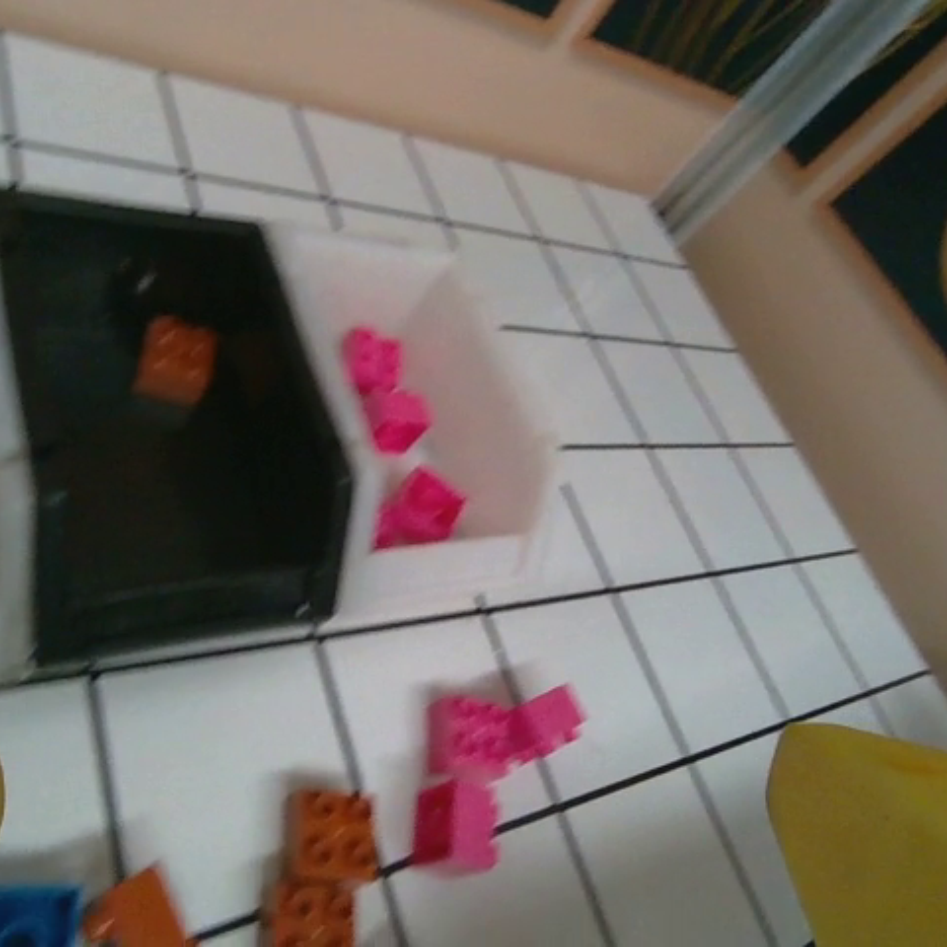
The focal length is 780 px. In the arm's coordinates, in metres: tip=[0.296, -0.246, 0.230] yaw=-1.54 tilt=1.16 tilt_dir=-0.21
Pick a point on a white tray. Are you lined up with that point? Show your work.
White tray: at (502, 425)
Going straight down, the gripper lands at: (62, 934)
Error right in the picture ≈ 0.155 m
Error up in the picture ≈ 0.231 m
Picture right, in the arm's axes = (cos(yaw), sin(yaw)) = (cos(-1.54), sin(-1.54)) = (0.031, -1.000)
Picture up, in the arm's axes = (-sin(yaw), cos(yaw)) = (1.000, 0.031)
Move = error right · picture right + error up · picture up = 0.155 · (0.031, -1.000) + 0.231 · (1.000, 0.031) = (0.236, -0.148) m
Target = tip + move = (0.296, -0.246) + (0.236, -0.148) = (0.532, -0.394) m
Length of the move = √(0.236² + (-0.148)²) = 0.279 m
Lined up (within 0.02 m)? 0.279 ≥ 0.02, so no
